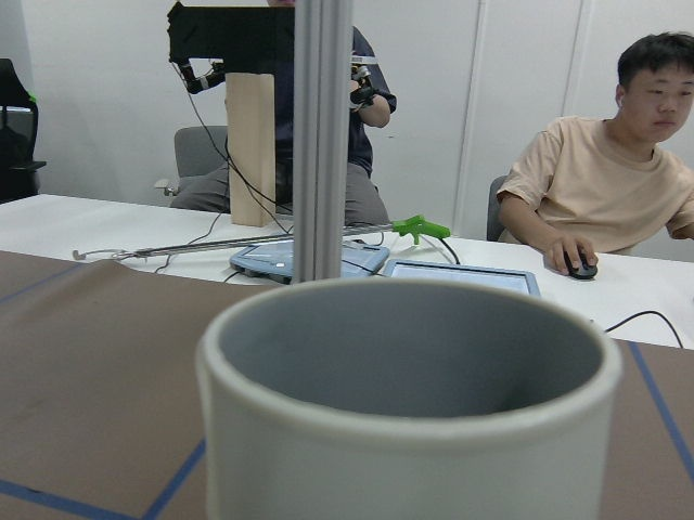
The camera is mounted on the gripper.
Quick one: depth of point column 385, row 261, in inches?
Roughly 43.5 inches from the viewpoint.

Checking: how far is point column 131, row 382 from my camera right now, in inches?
Maybe 19.7 inches.

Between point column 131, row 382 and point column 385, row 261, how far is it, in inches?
Looks like 26.9 inches.

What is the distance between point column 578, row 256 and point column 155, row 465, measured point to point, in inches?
38.4 inches

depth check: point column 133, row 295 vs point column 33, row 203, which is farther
Probably point column 33, row 203.

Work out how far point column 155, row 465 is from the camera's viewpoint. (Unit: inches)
Estimated at 15.7 inches.

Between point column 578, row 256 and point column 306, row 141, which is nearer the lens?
Point column 306, row 141 is nearer the lens.

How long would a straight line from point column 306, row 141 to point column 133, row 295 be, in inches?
They're about 12.7 inches apart.

